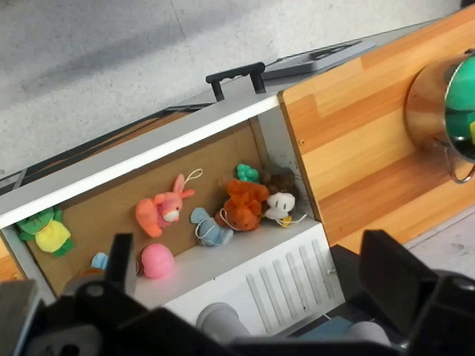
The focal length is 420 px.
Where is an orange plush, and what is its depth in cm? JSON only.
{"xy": [248, 194], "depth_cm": 50.5}
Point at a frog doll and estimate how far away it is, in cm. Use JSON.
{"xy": [41, 227], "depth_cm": 45.8}
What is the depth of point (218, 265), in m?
0.487
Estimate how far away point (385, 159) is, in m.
0.494
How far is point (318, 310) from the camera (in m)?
0.507
